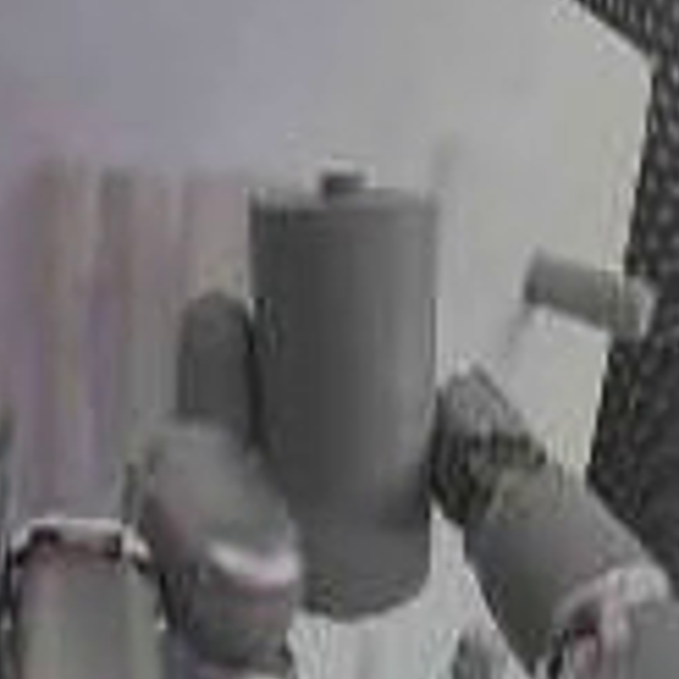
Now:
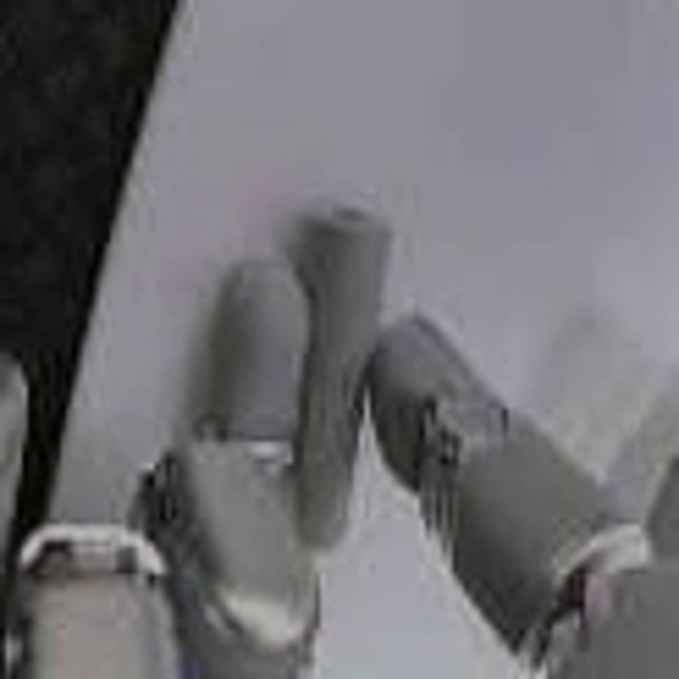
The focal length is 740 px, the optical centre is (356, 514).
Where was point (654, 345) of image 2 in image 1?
[209, 172]
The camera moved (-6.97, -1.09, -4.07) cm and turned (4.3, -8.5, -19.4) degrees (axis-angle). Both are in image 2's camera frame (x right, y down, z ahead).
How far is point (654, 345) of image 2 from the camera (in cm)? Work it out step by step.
Same point in image 1: (209, 172)
Lens distortion: too large to triangulate
Depth ≈ 18.7 cm
